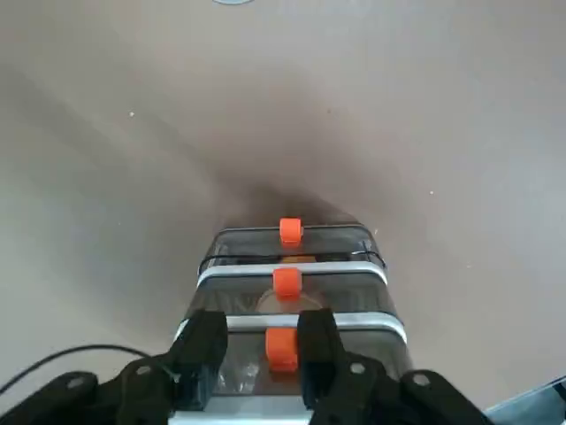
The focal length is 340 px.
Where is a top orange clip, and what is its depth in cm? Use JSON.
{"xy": [282, 348], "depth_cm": 16.3}
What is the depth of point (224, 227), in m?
0.281
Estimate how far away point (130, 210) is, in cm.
27.8
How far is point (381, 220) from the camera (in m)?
0.271
